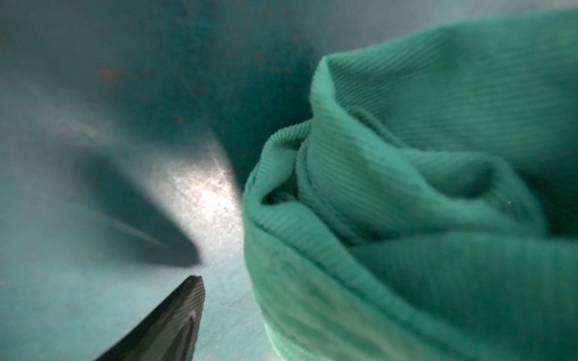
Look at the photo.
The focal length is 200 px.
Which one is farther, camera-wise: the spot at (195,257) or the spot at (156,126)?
The spot at (195,257)
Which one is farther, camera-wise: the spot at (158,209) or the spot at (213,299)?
The spot at (213,299)
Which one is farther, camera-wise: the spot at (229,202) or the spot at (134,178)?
The spot at (229,202)
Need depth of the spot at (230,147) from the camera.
76 mm
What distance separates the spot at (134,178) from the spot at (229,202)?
35 mm
